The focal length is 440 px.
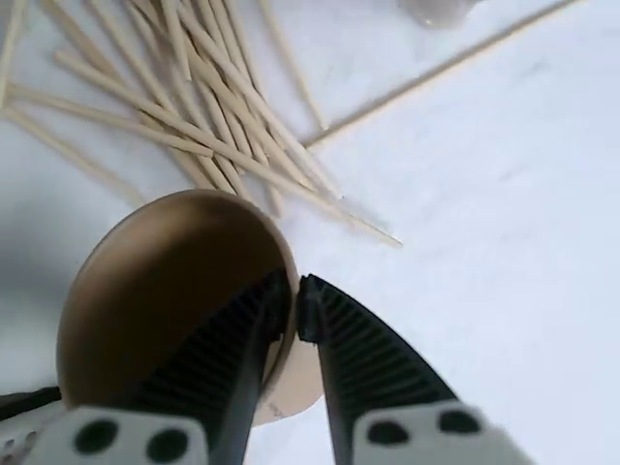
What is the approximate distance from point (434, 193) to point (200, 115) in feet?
0.452

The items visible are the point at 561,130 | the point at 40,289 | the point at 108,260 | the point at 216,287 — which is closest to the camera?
the point at 108,260

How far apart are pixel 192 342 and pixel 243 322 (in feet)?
0.046

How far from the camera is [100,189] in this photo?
0.717 feet

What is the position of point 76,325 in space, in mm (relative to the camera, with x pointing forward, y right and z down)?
(141, -73, 32)

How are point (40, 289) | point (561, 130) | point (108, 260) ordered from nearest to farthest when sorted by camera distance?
point (108, 260)
point (40, 289)
point (561, 130)

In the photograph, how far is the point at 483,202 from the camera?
26.4 cm

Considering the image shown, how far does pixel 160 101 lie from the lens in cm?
21.5

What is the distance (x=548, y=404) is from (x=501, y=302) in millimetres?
86

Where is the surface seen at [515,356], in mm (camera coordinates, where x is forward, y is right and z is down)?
(287, 137, 85)

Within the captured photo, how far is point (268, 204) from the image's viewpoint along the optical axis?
23.7 cm

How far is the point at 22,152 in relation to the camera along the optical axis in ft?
0.684

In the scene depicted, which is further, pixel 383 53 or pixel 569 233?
pixel 569 233

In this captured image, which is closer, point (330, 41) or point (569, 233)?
point (330, 41)

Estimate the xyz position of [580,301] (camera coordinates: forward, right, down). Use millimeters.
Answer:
(291, 182, 50)

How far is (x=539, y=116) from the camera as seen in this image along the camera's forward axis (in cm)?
26.1

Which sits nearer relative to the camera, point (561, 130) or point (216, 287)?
point (216, 287)

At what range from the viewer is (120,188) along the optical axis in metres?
0.220

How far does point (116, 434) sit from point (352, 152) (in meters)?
0.194

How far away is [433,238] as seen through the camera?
0.857ft

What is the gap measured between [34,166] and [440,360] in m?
0.250

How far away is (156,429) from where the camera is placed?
0.074 m

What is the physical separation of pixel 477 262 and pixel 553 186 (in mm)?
67
